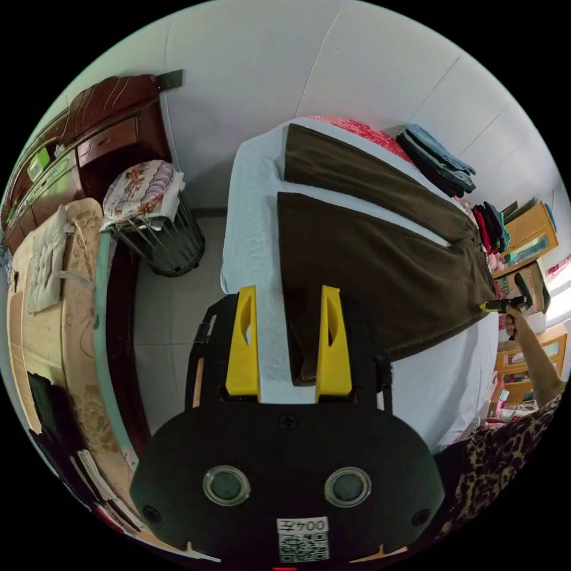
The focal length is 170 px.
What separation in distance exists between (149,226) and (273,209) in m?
0.612

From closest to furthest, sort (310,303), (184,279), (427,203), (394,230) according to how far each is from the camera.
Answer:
1. (310,303)
2. (394,230)
3. (427,203)
4. (184,279)

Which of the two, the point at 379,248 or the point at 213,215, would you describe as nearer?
the point at 379,248

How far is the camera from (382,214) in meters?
0.319

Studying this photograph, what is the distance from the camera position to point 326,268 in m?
0.232

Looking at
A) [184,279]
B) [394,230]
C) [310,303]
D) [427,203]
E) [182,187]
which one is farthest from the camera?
[184,279]

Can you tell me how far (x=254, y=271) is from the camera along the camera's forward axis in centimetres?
22.6

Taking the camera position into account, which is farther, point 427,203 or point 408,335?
point 427,203

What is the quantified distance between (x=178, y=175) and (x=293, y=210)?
706 millimetres

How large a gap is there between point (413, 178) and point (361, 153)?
0.259 metres

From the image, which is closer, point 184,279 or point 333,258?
point 333,258

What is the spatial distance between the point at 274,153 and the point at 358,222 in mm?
245

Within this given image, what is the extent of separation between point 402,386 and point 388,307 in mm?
143

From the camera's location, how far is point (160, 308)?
0.865 meters

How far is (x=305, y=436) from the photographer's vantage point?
41 mm

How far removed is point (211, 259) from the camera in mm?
1015

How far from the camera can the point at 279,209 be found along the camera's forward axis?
24.5 centimetres

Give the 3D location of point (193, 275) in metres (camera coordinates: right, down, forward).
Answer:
(-0.604, -0.095, 0.963)

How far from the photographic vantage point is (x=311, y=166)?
28.9 centimetres

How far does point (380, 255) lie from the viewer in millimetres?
267

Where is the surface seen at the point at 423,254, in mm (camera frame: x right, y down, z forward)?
(316, -84, 313)

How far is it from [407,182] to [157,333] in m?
1.404

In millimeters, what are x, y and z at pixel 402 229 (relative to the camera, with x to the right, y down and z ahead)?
(253, -135, 308)
